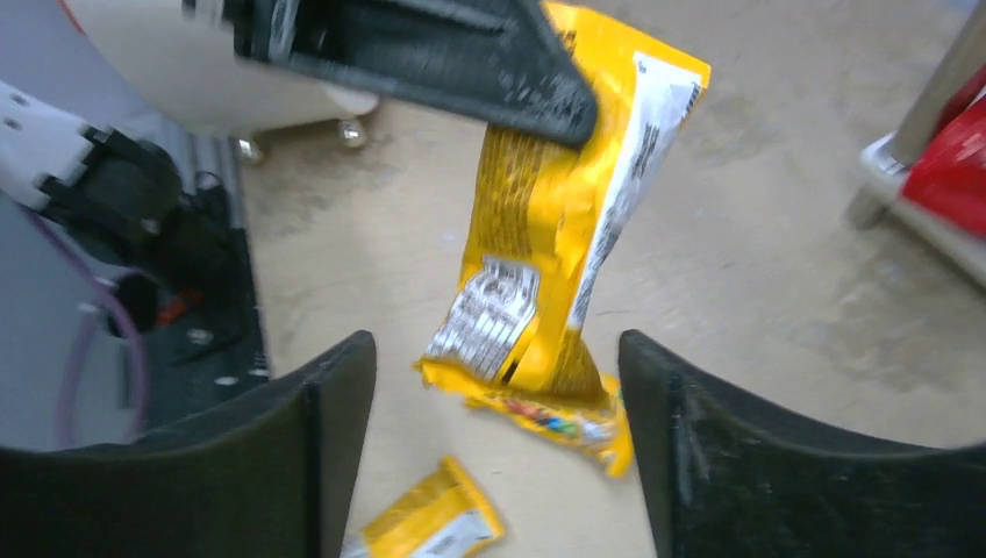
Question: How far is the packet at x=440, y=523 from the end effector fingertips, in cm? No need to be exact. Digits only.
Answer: 22

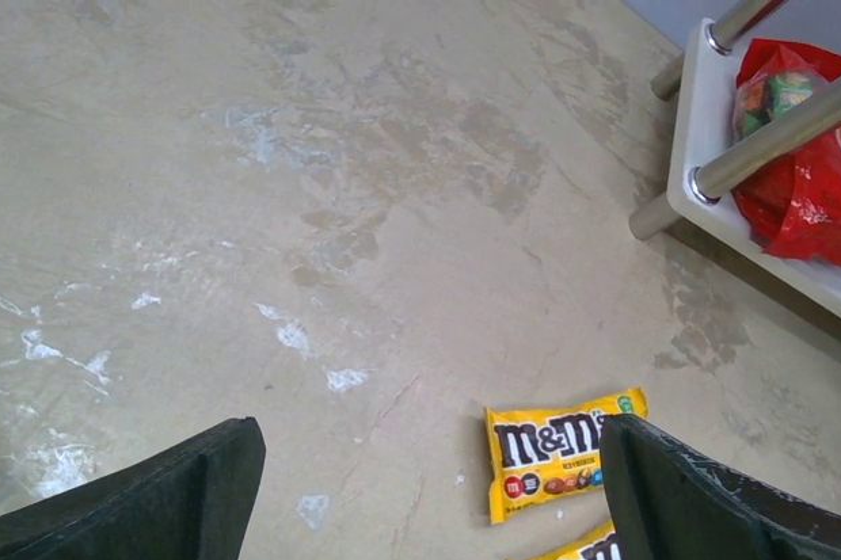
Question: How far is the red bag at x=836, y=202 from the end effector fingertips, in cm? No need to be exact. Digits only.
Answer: 35

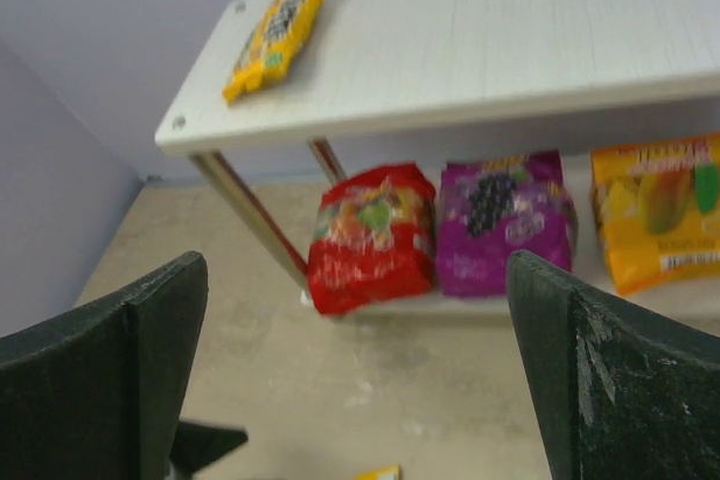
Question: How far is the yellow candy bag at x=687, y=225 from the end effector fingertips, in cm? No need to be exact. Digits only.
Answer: 40

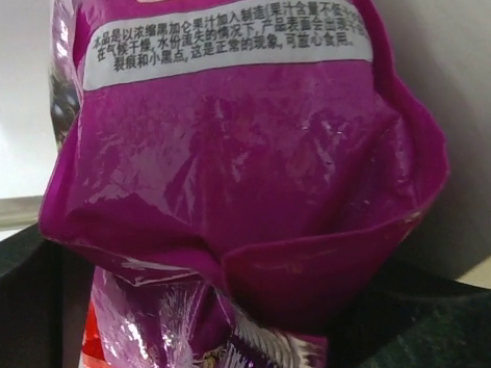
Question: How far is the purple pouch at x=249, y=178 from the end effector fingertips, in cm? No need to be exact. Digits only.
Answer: 8

